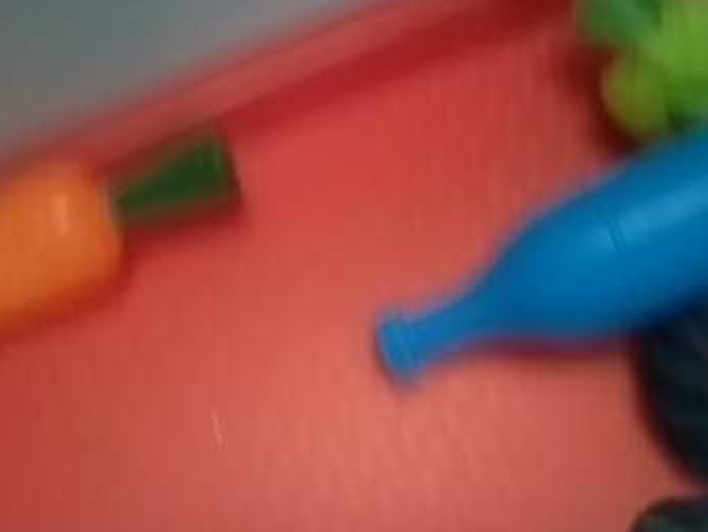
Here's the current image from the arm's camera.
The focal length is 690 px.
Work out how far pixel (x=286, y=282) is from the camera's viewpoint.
17.6 centimeters.
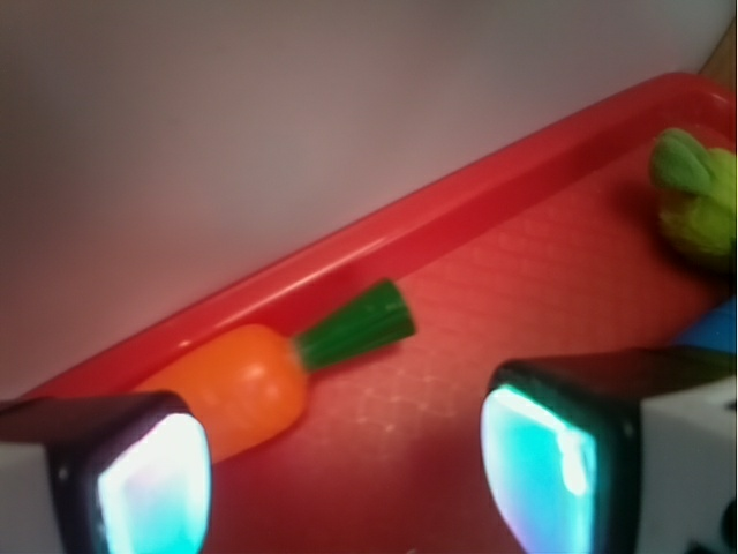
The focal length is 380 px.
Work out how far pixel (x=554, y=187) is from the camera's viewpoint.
12.6 centimeters.
